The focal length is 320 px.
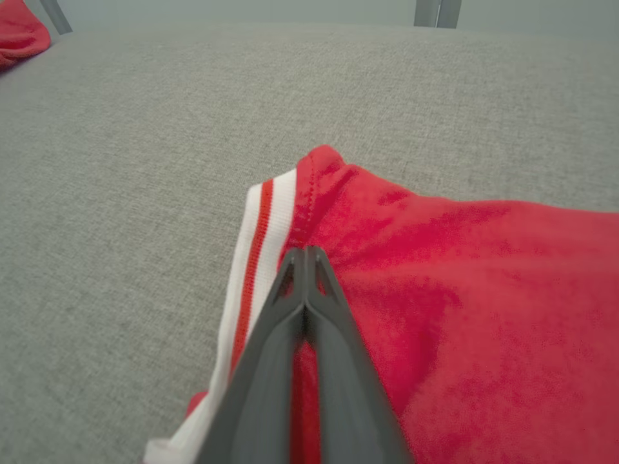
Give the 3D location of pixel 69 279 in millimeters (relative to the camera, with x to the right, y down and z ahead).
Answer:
(-104, 21, 131)

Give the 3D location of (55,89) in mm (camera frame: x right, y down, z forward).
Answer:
(-224, -126, 262)

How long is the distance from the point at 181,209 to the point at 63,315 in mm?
64

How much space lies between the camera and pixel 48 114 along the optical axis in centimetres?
22.9

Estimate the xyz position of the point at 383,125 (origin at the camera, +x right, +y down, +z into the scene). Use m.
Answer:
(0.039, -0.056, 0.169)

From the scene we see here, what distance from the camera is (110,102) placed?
0.226 meters

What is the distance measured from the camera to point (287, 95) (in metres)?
0.200

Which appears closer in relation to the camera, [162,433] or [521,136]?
[162,433]

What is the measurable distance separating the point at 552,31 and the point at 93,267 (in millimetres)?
686

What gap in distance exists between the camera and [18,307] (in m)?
0.127

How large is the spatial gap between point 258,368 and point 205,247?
7.7 centimetres

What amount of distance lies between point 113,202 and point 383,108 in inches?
6.02

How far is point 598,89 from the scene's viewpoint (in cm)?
18.0

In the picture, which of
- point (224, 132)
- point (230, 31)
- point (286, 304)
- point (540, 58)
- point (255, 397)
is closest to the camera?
point (255, 397)

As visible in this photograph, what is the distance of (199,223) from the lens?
14.0cm

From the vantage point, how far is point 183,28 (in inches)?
13.19

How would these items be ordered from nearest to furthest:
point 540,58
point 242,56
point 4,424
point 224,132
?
point 4,424 < point 224,132 < point 540,58 < point 242,56

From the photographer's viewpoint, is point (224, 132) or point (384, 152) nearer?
point (384, 152)

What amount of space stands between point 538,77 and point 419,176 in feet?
0.407

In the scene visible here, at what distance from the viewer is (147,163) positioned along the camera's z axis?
0.171 metres

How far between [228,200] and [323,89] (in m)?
0.104

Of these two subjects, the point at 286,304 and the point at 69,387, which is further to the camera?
the point at 69,387

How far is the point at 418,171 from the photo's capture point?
14.4 centimetres
